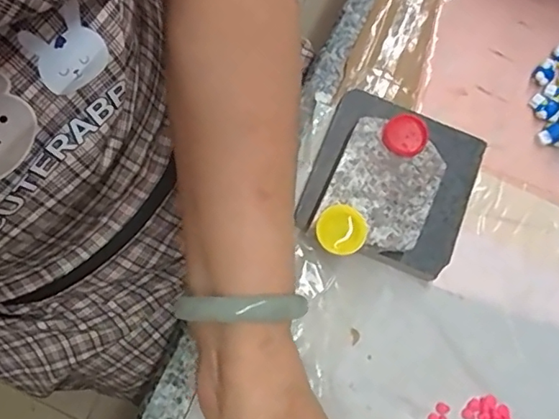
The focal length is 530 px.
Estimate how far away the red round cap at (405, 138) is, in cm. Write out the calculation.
Edge pixels: (381, 135), (428, 135)
True span: about 2.9 cm
Span in the image = 428 - 381 = 47 px
Distance from the camera = focal length * true span / span in the image = 530 * 2.9 / 47 = 32.7 cm
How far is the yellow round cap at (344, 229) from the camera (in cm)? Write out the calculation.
Edge pixels: (315, 229), (368, 229)
True span: about 3.1 cm
Span in the image = 368 - 315 = 53 px
Distance from the camera = focal length * true span / span in the image = 530 * 3.1 / 53 = 31.0 cm
